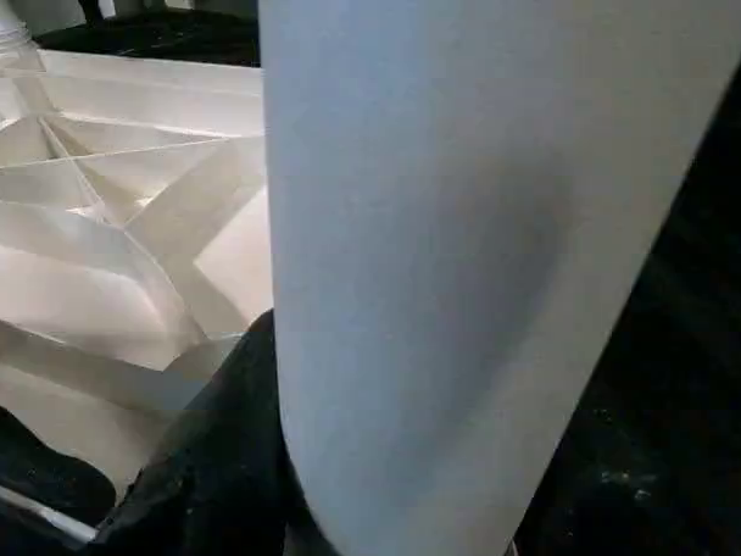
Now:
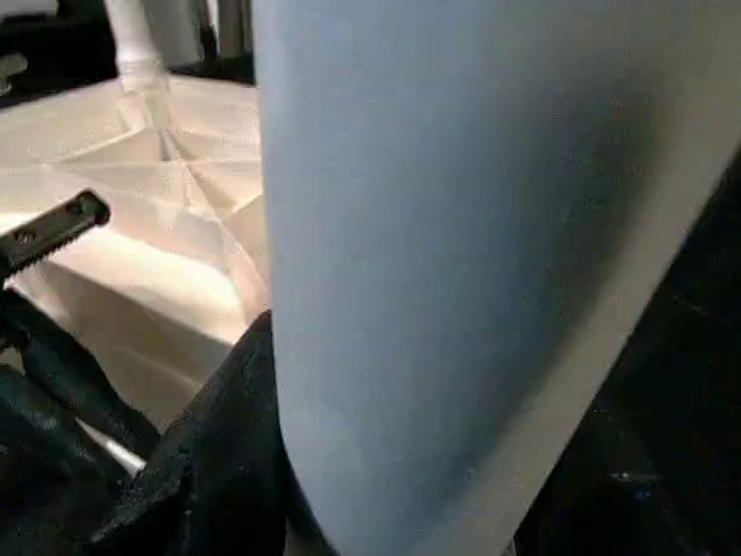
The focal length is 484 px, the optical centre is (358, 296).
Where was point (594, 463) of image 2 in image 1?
on the gripper
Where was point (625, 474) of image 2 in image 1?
on the gripper
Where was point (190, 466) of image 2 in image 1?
on the gripper
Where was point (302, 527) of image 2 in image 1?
on the gripper
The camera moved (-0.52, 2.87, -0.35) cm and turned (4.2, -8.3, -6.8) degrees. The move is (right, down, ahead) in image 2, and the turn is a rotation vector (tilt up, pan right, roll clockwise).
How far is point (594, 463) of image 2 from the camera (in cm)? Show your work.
In image 1: it moves with the camera, so can't triangulate
Depth ≈ 6.3 cm
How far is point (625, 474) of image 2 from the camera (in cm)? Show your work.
In image 1: it moves with the camera, so can't triangulate
Depth ≈ 6.0 cm
